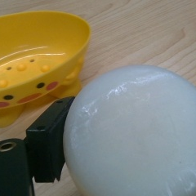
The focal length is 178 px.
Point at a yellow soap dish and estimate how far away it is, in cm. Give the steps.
Pixel: (15, 61)
Opposite edges: (17, 13), (17, 118)
Span in pixels = 118 - 13 = 105 px
Real span ≈ 8.9 cm
Distance from the camera = focal length × real span / span in pixels = 178 × 8.9 / 105 = 15.1 cm
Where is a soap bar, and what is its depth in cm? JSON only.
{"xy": [143, 132], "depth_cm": 6.8}
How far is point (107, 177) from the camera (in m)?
0.062
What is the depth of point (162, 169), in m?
0.062
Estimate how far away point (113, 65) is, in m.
0.197
